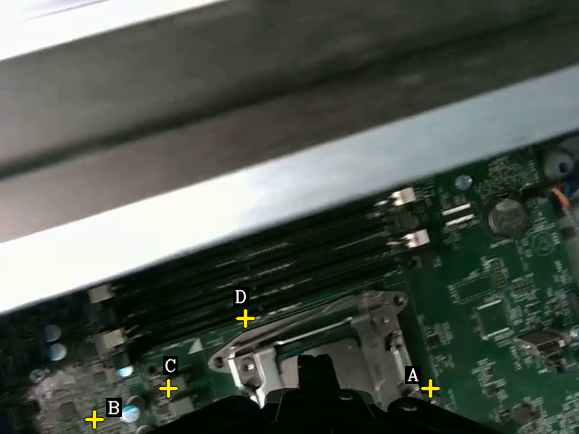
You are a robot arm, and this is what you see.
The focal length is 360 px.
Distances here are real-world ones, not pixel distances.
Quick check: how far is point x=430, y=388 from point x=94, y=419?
~16.6 centimetres

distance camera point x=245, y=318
~17.4 centimetres

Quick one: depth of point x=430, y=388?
~18.1 centimetres

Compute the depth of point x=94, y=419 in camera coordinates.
~16.9 centimetres

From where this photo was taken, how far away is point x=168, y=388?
~16.6 centimetres

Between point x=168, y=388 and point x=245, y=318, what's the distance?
~4.7 centimetres

